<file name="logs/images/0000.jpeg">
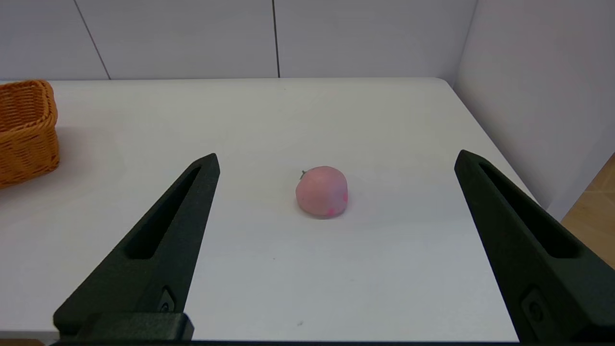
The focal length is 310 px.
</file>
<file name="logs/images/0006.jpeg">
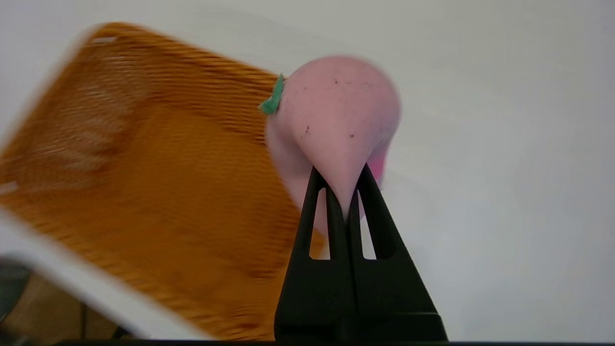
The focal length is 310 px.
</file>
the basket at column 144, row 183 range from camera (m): 0.357
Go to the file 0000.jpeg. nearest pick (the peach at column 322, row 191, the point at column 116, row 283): point at column 116, row 283
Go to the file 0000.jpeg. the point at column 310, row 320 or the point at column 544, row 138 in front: point at column 310, row 320
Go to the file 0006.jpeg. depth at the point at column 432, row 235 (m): 0.298
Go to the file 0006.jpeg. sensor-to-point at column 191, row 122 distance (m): 0.376
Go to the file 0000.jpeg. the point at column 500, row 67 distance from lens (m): 0.508
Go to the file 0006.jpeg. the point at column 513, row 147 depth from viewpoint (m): 0.315
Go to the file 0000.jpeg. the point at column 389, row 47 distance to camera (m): 0.640
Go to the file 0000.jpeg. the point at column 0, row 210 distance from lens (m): 0.397
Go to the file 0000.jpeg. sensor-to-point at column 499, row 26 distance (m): 0.509
